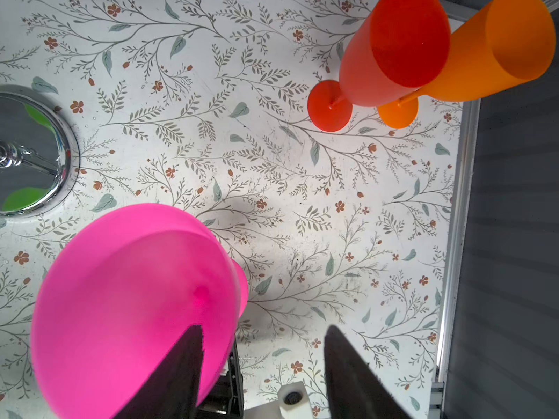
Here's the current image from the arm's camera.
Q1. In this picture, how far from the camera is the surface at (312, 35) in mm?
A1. 363 millimeters

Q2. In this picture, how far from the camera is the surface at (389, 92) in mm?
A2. 228 millimeters

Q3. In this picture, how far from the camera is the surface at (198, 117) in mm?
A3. 331 millimeters

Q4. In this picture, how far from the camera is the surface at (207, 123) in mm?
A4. 334 millimeters

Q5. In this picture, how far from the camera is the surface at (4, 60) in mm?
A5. 273 millimeters

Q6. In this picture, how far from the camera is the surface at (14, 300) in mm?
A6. 290 millimeters

